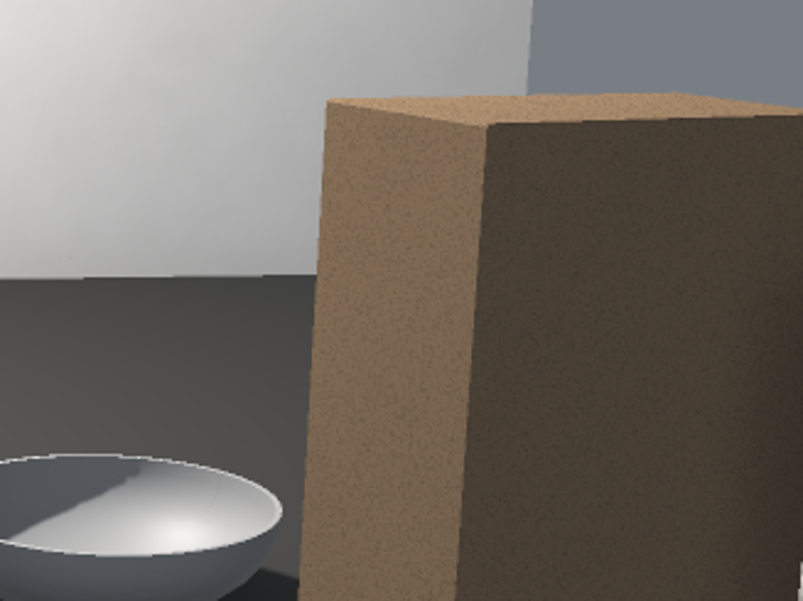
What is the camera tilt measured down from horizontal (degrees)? 10 degrees
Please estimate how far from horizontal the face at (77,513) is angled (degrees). 46 degrees
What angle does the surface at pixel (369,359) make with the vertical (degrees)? 0 degrees
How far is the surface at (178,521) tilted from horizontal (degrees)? 46 degrees
